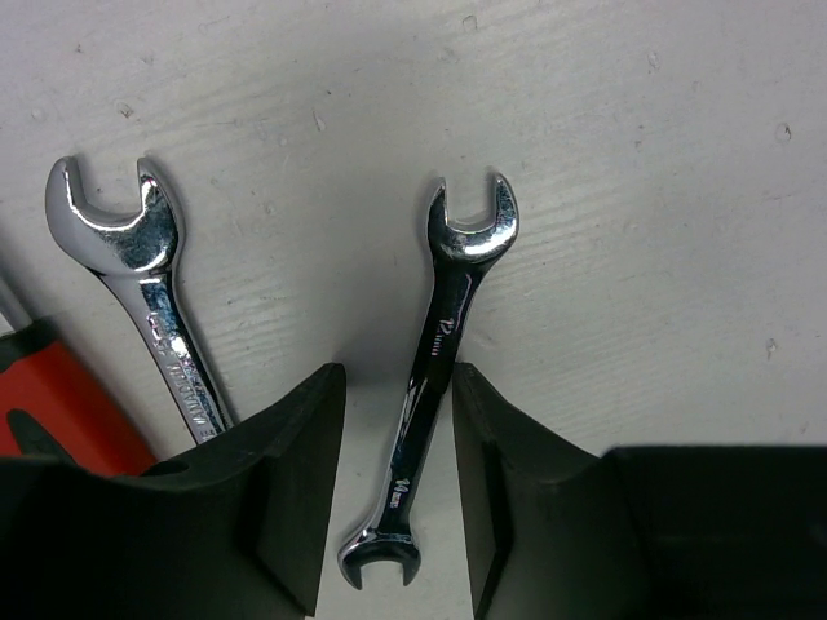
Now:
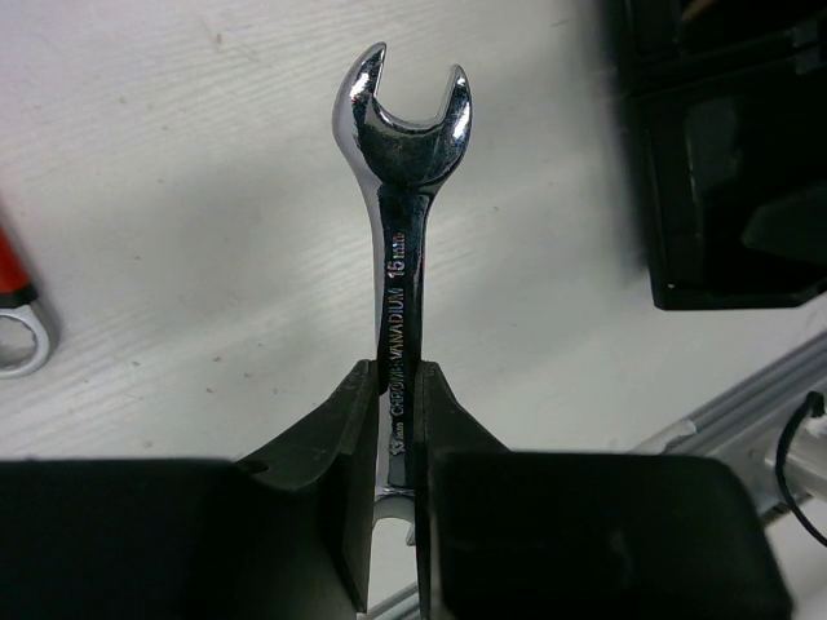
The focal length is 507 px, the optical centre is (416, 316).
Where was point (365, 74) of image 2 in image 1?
moved
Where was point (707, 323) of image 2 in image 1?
out of view
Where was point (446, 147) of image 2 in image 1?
moved
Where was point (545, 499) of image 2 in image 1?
on the gripper
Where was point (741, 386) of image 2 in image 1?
out of view
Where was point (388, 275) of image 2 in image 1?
moved
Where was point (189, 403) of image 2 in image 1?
out of view
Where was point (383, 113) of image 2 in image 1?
moved
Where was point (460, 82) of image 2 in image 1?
moved
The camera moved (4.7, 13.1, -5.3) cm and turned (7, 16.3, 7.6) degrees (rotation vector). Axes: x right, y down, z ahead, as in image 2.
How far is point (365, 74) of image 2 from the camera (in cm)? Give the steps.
Same point in image 1: it moved, so can't triangulate
Depth by eye ≈ 11.1 cm
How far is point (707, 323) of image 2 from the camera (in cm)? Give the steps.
Same point in image 1: out of view, so can't triangulate
Depth by eye ≈ 34.2 cm
